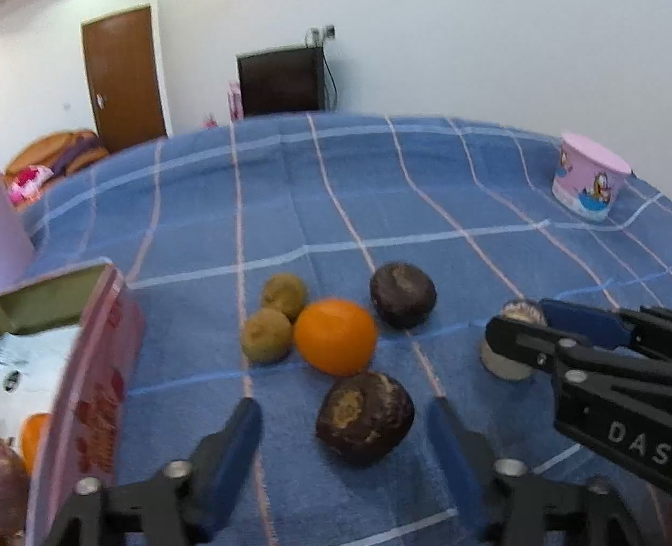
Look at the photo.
* **closer one (the point at <453, 151>, the point at <585, 357>):** the point at <585, 357>
* **distance from camera to the point at <203, 95>:** 259.0 cm
* **the point at <293, 382> observed depth:** 15.0 cm
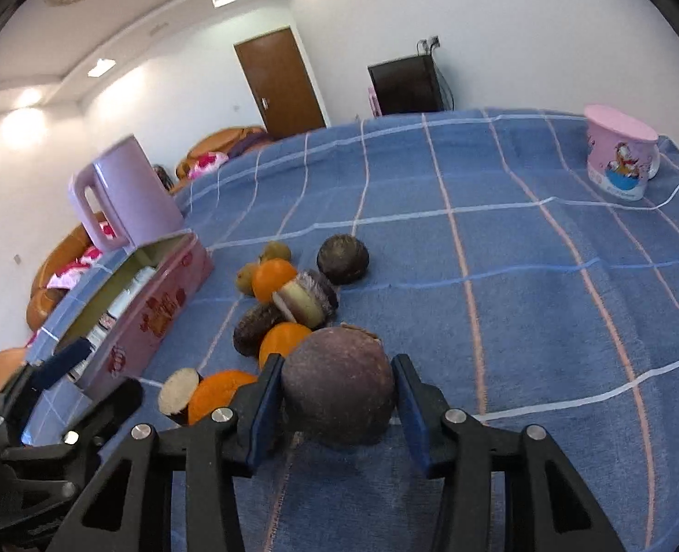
* **closer one (the point at <374, 191>, the point at <337, 383>):** the point at <337, 383>
* **distance from camera to the point at <140, 402>:** 10.5 cm
* **the point at <515, 191> observed depth:** 23.5 cm
